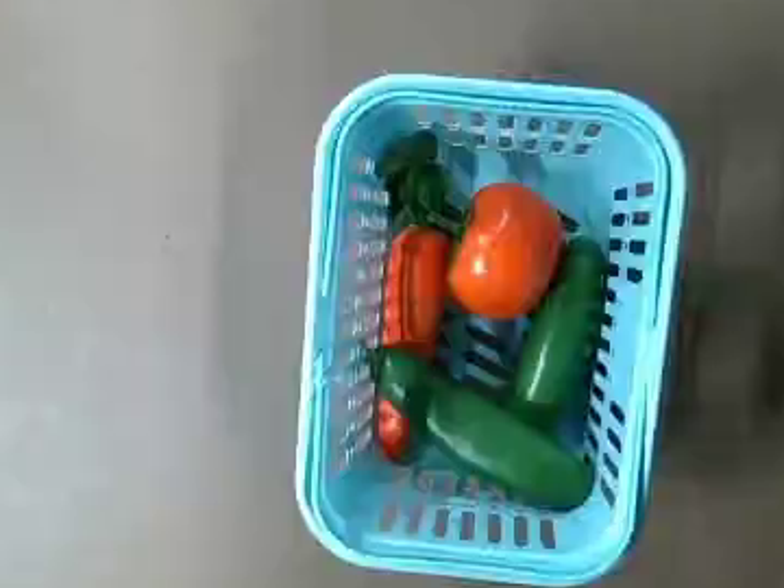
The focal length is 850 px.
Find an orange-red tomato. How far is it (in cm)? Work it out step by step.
Pixel: (508, 255)
Opposite edges: (485, 314), (530, 189)
Size in pixels = √((530 - 485)² + (314 - 189)²) = 133 px
Real size ≈ 8.5 cm
Distance = focal length × real size / size in pixels = 850 × 8.5 / 133 = 54.3 cm
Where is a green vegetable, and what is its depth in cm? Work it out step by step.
Pixel: (556, 356)
Opposite edges: (542, 426), (579, 238)
Size in pixels = √((579 - 542)² + (426 - 238)²) = 192 px
Real size ≈ 13.0 cm
Distance = focal length × real size / size in pixels = 850 × 13.0 / 192 = 57.6 cm
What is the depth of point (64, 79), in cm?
60.1
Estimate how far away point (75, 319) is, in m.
0.629
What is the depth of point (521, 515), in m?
0.549
